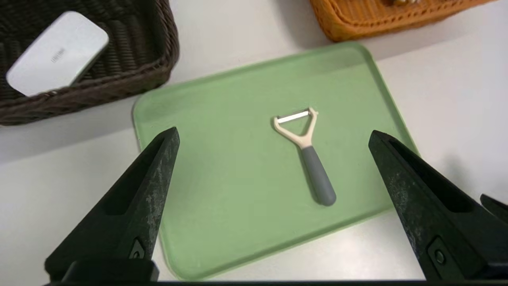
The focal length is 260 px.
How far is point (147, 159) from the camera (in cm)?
9.7
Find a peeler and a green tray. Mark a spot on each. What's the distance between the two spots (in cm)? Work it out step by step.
Peeler: at (323, 189), depth ≈ 34.4 cm
Green tray: at (244, 213), depth ≈ 34.9 cm
Offset in the image plane ≈ 11.2 cm
Depth offset = 34.9 - 34.4 = 0.5 cm
Distance = √(offset in the image plane² + depth offset²) = √(11.2² + 0.5²) = 11.2 cm
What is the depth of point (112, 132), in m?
0.369
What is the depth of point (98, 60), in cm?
38.0
